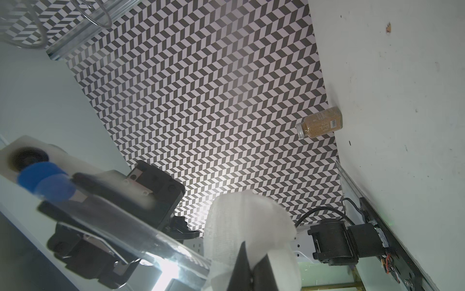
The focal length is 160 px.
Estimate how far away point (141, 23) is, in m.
0.566
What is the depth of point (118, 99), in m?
0.694
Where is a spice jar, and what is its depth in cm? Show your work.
Pixel: (319, 124)
Opposite edges: (315, 113), (323, 134)
Size in the image = sqrt((323 - 315)^2 + (134 - 113)^2) = 22 px
Real size ≈ 5.9 cm
Distance = focal length * real size / size in the image = 160 * 5.9 / 22 = 42.9 cm
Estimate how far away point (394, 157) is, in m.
0.240
